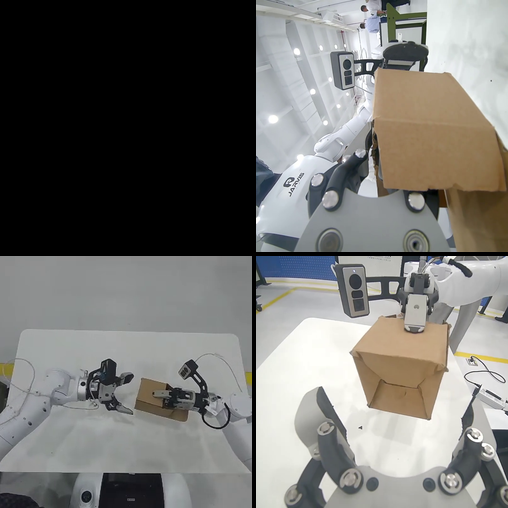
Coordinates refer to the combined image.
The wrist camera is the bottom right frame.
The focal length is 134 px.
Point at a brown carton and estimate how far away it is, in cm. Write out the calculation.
Location: (401, 375)
Endpoints: (354, 360), (444, 373)
Span in pixels = sqrt((444 - 354)**2 + (373 - 360)**2) = 91 px
Actual span ~ 7.9 cm
Depth = focal length * actual span / span in pixels = 134 * 7.9 / 91 = 11.6 cm
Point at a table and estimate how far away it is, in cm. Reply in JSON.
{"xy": [273, 380], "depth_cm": 30.6}
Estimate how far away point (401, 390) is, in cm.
14.7
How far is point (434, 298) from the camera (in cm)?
15.8
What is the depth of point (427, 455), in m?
0.264
